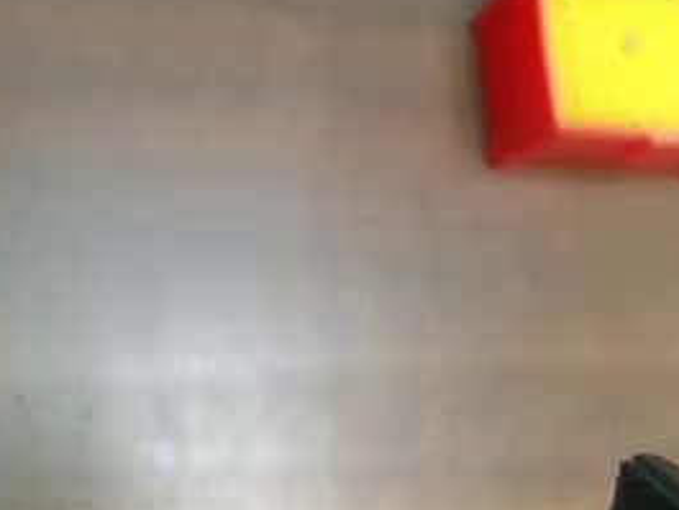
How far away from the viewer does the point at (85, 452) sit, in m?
It's 0.32 m away.
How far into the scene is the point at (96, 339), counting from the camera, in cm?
That's 33 cm.
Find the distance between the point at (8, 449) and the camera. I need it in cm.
Depth: 31 cm.
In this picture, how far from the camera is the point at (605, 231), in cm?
I'd say 42 cm.
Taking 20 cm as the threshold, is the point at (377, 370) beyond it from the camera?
yes
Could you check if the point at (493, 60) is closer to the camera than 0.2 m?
no
